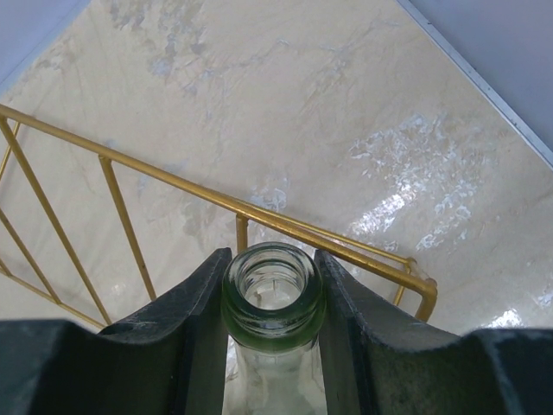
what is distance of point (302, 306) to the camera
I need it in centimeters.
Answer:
11.1 cm
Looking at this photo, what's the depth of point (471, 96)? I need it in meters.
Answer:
0.331 m
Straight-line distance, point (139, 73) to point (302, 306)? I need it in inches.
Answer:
16.6 in
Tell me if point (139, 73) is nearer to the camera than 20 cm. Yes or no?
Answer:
no
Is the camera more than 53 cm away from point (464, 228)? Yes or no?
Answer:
no
